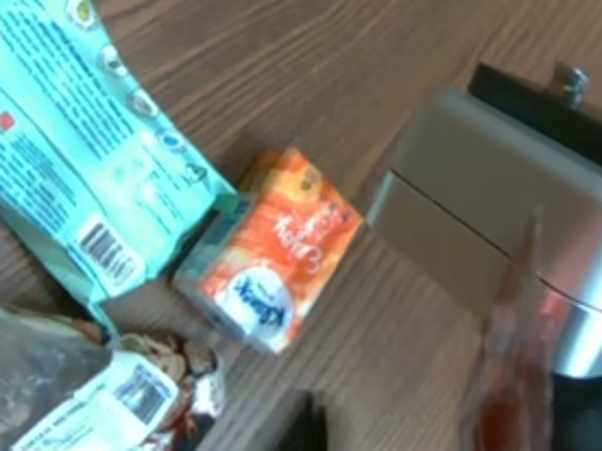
| depth at the spot at (29, 258) | 27.9 cm. |
| range to the spot at (297, 166) | 31.4 cm. |
| distance between the spot at (369, 297) and the spot at (177, 284) | 10.8 cm. |
| the spot at (450, 327) depth (from camera) | 40.0 cm. |
| 3D dist the spot at (297, 166) to the spot at (29, 258) | 11.0 cm. |
| more distant: the spot at (585, 216) or the spot at (369, 297) | The spot at (369, 297). |
